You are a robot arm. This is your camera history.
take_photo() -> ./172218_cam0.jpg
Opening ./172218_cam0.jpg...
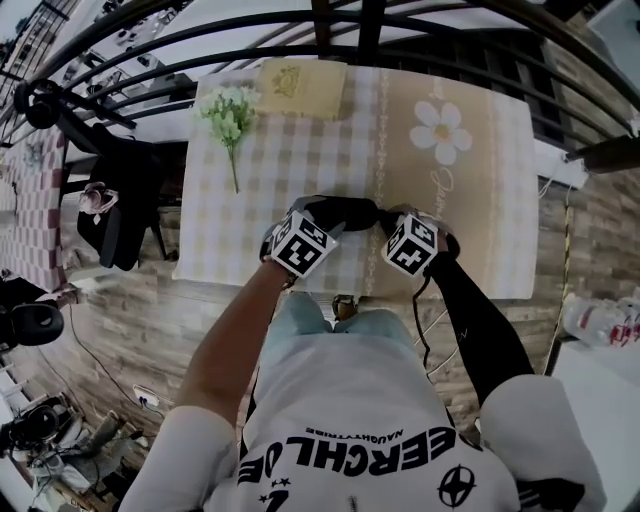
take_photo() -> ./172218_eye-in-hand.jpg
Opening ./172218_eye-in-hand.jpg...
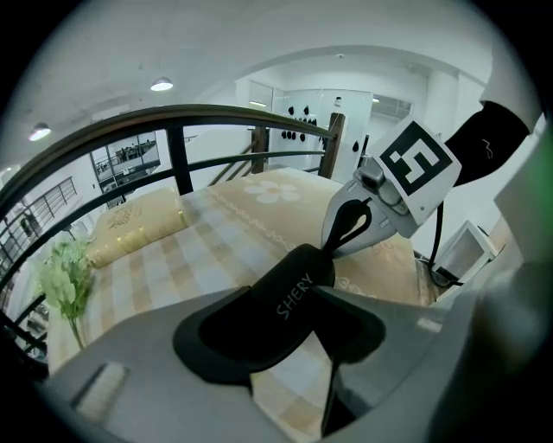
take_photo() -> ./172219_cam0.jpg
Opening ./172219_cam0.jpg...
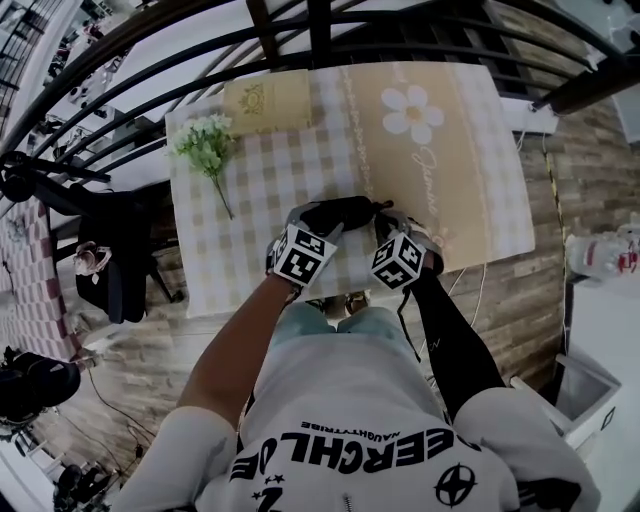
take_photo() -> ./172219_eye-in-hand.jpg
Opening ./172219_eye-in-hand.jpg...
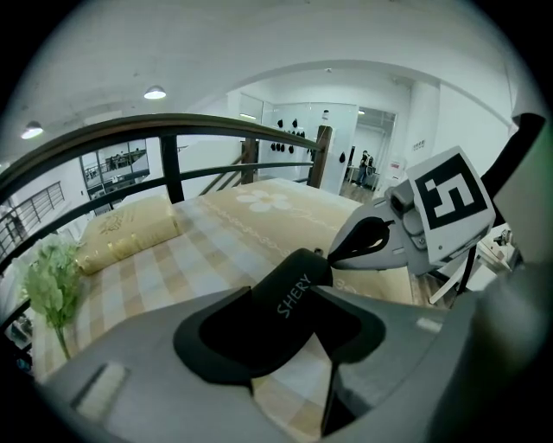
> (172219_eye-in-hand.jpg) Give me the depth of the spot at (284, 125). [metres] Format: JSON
{"result_m": 3.384}
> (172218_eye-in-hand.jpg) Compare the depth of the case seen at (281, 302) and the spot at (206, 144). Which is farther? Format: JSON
{"result": "spot at (206, 144)"}
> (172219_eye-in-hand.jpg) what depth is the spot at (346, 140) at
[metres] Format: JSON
{"result_m": 2.661}
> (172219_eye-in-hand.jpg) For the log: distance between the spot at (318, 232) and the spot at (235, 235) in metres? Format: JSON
{"result_m": 0.178}
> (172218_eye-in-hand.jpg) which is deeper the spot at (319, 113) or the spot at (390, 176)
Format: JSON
{"result": "spot at (319, 113)"}
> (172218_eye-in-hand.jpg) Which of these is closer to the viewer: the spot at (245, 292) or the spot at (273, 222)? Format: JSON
{"result": "spot at (245, 292)"}
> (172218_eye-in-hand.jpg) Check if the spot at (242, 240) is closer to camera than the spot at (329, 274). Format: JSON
{"result": false}
